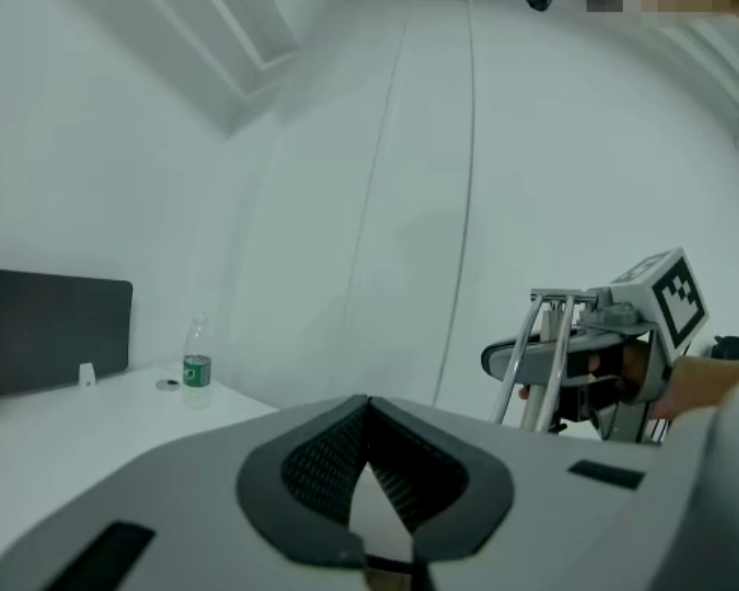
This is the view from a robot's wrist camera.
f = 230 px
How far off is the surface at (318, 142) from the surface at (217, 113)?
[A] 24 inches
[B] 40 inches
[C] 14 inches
C
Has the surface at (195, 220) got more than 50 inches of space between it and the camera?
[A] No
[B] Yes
A
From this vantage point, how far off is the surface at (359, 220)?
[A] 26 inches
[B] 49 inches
A
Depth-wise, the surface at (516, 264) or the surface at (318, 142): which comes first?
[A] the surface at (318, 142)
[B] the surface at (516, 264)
B
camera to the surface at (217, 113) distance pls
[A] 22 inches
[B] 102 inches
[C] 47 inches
A
